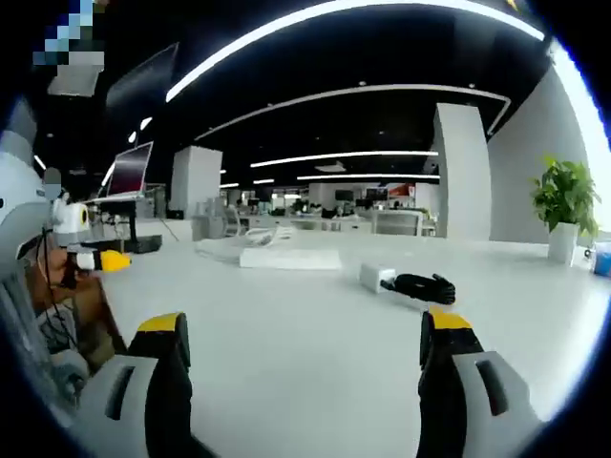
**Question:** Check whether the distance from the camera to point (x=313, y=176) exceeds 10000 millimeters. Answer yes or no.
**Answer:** No.

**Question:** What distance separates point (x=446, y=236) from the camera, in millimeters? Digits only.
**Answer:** 2239

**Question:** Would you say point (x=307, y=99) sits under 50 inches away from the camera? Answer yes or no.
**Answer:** No.

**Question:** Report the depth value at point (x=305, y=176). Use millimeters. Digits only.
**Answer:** 5371

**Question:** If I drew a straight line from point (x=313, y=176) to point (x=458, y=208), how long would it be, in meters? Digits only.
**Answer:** 3.891

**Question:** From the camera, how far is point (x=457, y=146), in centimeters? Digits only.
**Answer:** 203.5

